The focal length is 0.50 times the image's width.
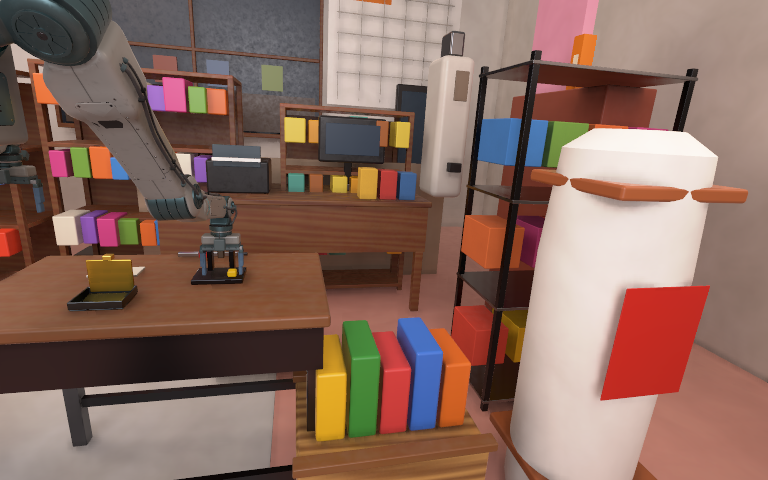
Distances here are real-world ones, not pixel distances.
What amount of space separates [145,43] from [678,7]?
4987mm

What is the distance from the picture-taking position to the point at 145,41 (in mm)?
4313

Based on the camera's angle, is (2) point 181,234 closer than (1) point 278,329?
No

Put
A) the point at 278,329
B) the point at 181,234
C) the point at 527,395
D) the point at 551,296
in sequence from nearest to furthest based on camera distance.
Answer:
the point at 278,329 < the point at 551,296 < the point at 527,395 < the point at 181,234

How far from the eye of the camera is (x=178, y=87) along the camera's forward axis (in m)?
2.636

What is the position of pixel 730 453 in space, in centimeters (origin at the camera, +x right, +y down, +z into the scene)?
(157.0, 96.7, 177.8)

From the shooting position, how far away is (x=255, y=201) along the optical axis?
2507mm

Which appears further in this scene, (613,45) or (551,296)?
(613,45)

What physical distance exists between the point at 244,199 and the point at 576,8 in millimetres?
2290

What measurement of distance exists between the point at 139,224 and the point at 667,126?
4033 mm

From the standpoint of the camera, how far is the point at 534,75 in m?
1.536

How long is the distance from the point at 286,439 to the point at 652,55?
3.704 m

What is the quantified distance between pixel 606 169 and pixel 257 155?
2150 mm

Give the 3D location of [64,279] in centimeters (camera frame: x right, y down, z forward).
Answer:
(-102.4, 12.7, 125.8)

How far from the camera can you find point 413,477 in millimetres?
1197

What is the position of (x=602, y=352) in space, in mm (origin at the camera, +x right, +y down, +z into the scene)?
(638, 329, 1146)

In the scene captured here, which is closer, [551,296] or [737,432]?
[551,296]

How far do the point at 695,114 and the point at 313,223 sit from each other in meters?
2.777

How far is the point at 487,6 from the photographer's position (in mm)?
5102

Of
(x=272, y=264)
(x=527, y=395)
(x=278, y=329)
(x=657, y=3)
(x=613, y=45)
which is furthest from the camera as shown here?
(x=613, y=45)

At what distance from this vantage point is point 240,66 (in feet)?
15.015

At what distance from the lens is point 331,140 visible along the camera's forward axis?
9.311ft

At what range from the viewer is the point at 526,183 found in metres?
2.602
